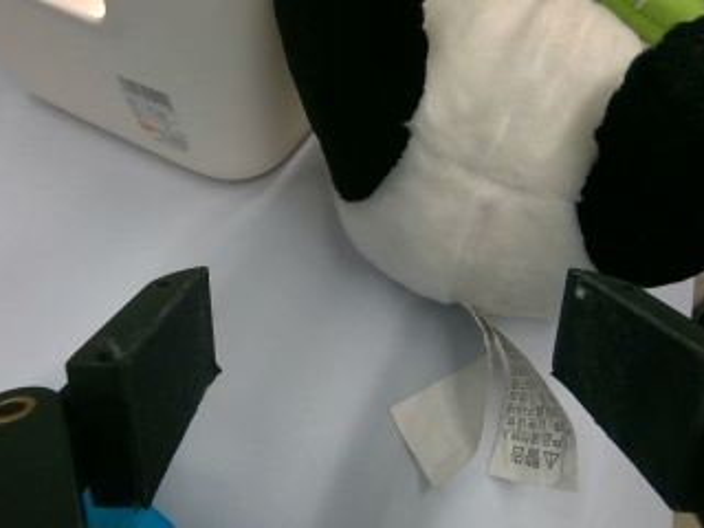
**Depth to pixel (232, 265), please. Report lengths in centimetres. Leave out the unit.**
21.9

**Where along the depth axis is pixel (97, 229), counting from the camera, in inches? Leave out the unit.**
8.8

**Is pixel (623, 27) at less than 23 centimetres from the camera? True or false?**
true

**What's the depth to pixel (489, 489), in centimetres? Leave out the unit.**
17.9

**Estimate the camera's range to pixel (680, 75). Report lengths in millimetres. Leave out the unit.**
106

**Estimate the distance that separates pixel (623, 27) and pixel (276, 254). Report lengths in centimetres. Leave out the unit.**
15.6

